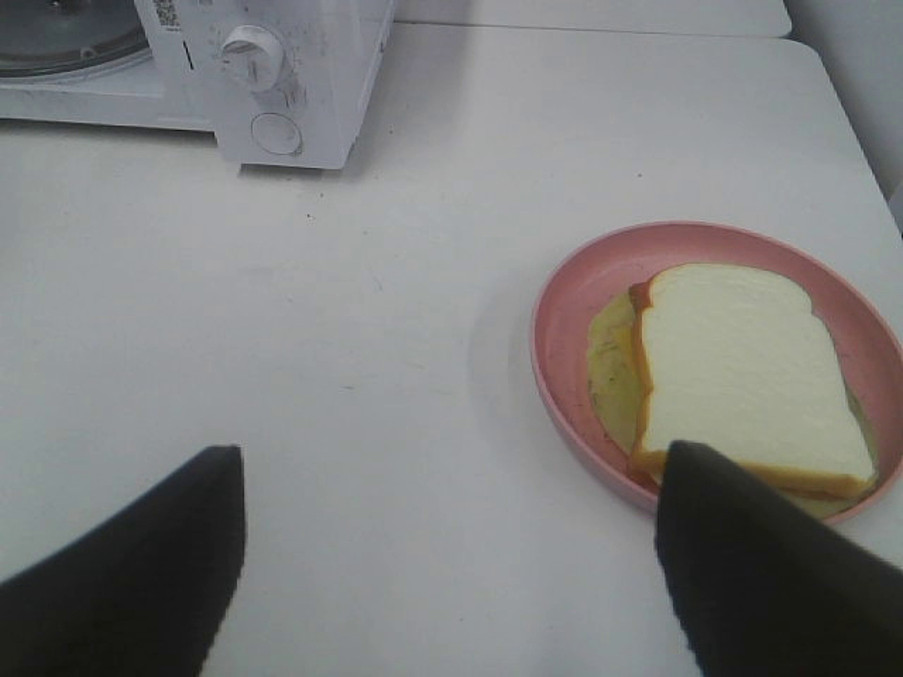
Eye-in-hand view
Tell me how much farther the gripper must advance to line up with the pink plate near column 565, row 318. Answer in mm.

307

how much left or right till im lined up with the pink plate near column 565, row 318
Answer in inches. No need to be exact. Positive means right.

3

